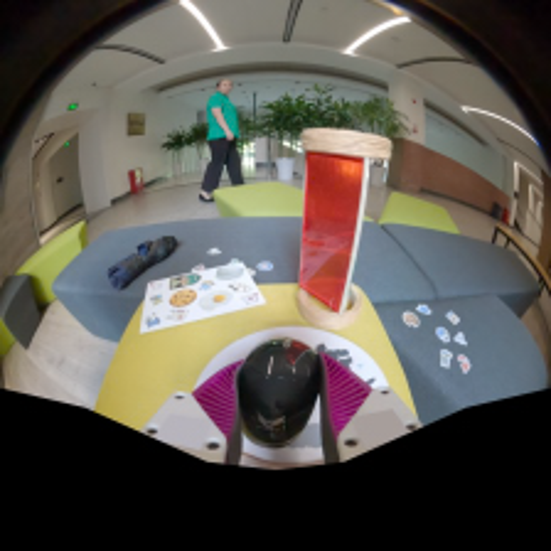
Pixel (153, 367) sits 233 mm from the camera.
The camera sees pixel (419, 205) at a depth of 1145 mm.
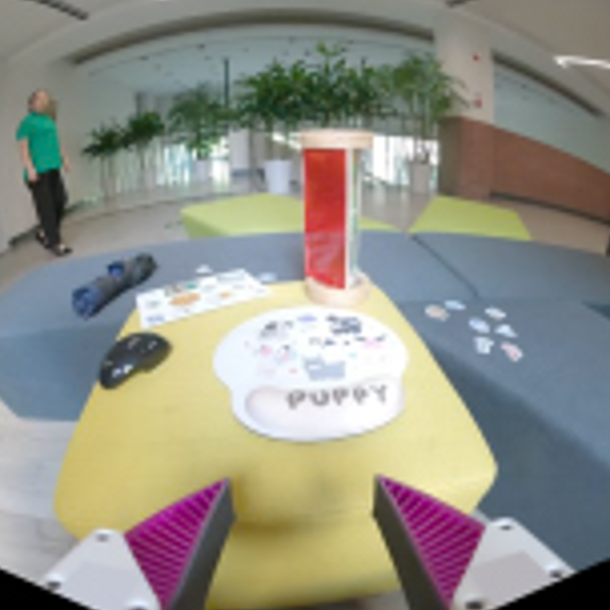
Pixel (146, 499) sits 234 mm from the camera.
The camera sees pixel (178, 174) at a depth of 5708 mm.
